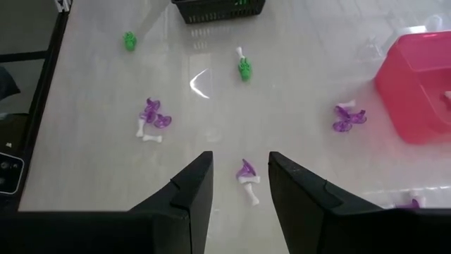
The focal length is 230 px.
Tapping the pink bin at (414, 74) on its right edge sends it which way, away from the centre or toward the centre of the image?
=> toward the centre
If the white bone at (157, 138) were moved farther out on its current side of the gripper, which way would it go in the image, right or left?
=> left
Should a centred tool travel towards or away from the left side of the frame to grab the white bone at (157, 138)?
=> towards
